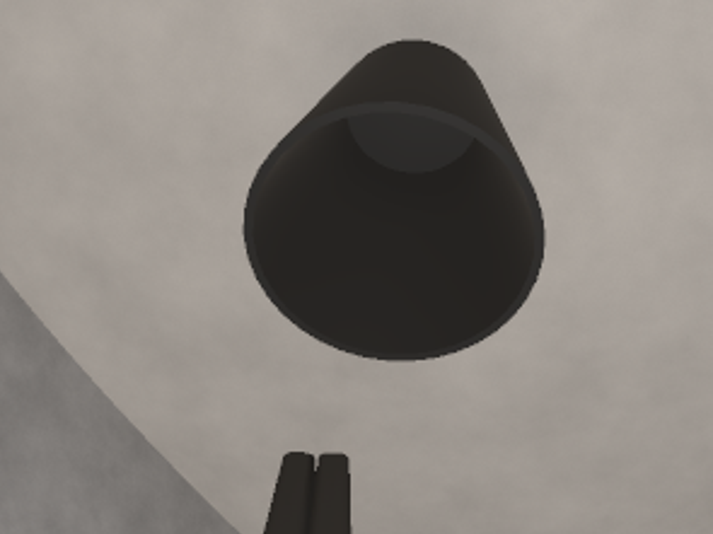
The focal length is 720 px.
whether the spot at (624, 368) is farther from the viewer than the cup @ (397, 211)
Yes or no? yes
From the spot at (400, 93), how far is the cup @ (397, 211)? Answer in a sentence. The actual distance between the spot at (400, 93) and the cup @ (397, 211) is close to 10.0 centimeters.
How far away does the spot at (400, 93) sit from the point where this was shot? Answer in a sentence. The camera is separated from the spot at (400, 93) by 19.3 centimeters.
